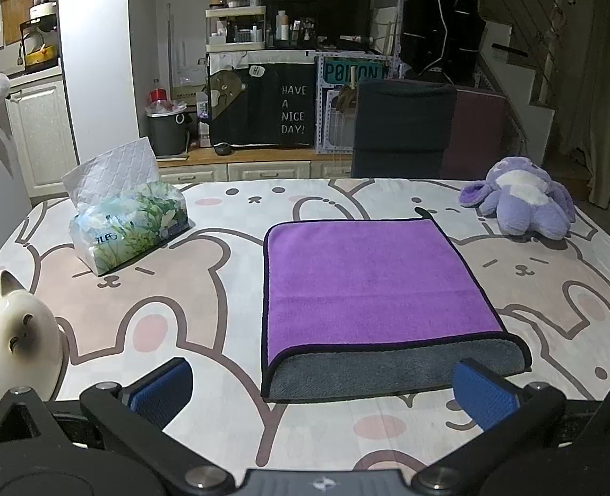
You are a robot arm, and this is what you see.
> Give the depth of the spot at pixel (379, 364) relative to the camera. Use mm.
Maybe 382 millimeters.
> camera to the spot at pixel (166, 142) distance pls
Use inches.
Its depth is about 88.4 inches.
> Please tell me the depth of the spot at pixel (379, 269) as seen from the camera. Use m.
I'd say 0.556 meters.
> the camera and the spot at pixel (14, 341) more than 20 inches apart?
No.
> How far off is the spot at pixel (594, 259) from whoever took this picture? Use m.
Roughly 0.595 meters.
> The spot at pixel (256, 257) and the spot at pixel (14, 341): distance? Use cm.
About 35.7 centimeters.
